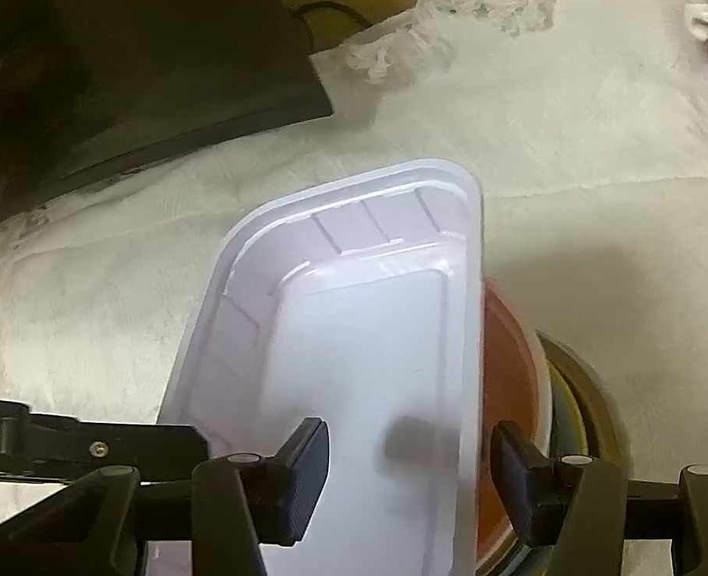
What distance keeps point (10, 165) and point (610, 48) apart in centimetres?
62.6

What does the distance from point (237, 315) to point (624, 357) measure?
0.21 metres

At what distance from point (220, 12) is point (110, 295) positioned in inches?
10.53

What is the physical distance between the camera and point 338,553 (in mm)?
159

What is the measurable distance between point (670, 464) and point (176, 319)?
0.36 metres

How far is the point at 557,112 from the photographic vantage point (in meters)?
0.41

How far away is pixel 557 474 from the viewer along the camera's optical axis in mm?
94

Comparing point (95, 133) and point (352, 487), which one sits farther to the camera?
point (95, 133)

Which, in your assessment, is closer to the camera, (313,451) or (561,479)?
(561,479)

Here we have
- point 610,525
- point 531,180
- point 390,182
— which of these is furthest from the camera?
point 531,180

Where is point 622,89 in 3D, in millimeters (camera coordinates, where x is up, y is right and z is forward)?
(151, 201, 385)

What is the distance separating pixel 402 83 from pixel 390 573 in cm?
39.9

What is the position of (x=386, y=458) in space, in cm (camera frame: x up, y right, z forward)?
(-5.2, 0.9, 17.2)

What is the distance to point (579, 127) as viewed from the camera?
1.307 ft

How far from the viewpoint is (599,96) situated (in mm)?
392

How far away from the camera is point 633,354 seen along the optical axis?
302 mm

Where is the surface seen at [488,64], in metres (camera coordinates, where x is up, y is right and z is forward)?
(0.179, 0.105, 0.429)

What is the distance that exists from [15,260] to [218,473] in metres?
0.67

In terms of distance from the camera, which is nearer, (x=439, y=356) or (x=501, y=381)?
(x=501, y=381)

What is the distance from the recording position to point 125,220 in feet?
1.68

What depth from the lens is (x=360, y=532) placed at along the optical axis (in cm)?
16.0

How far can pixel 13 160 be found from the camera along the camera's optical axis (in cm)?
56.5

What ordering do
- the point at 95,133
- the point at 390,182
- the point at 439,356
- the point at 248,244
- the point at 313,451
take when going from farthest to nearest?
the point at 95,133
the point at 248,244
the point at 390,182
the point at 439,356
the point at 313,451
